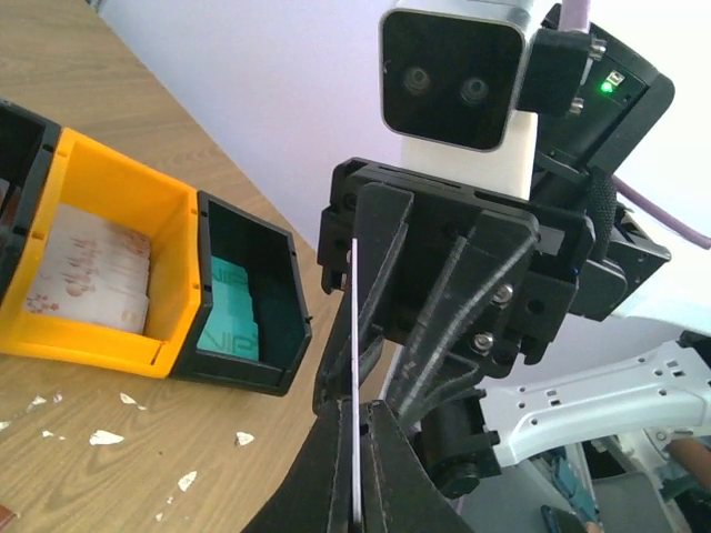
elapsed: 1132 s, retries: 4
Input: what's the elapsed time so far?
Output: 1132 s
Input: Between pixel (x=663, y=442) and pixel (x=152, y=244), which is nearer the lens?
Output: Pixel (x=152, y=244)
Input: Not the pixel distance, the real one: how far is the pale card at (x=89, y=267) from the teal card at (x=234, y=321)? Roughly is fine.
Output: 144 millimetres
Input: Which one is farther, camera-wise: pixel (x=48, y=428) or pixel (x=462, y=250)?
Output: Pixel (x=48, y=428)
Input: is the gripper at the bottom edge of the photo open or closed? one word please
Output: closed
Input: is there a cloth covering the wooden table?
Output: no, it's bare
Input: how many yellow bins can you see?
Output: just one
Input: From the camera's point of view, how much farther is the teal card at (x=234, y=321) than the pale card at (x=89, y=267)? Roughly is fine.
Output: 82 millimetres
